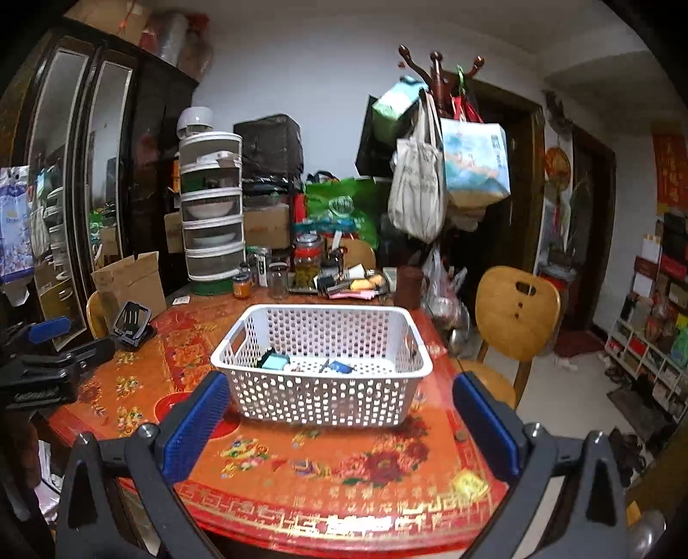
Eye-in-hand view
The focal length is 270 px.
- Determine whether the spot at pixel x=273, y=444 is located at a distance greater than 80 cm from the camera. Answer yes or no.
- No.
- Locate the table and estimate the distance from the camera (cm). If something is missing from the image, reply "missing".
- x=344, y=477, 30.1 cm
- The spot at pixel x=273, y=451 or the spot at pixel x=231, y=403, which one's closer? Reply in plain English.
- The spot at pixel x=273, y=451 sits closer.
